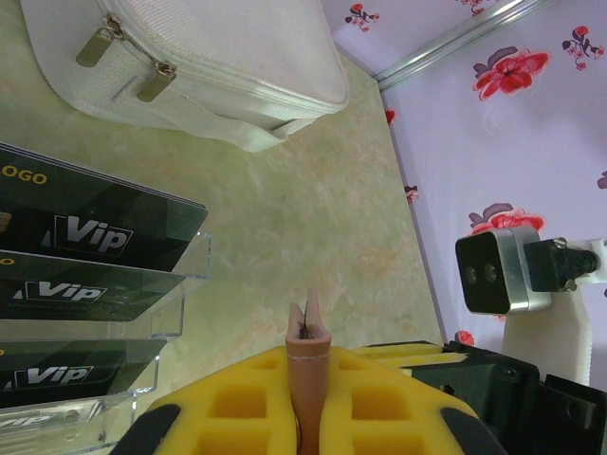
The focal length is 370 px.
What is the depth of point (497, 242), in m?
0.173
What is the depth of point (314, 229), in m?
0.433
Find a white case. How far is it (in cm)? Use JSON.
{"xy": [258, 73], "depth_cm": 27.3}
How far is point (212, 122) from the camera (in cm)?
28.1
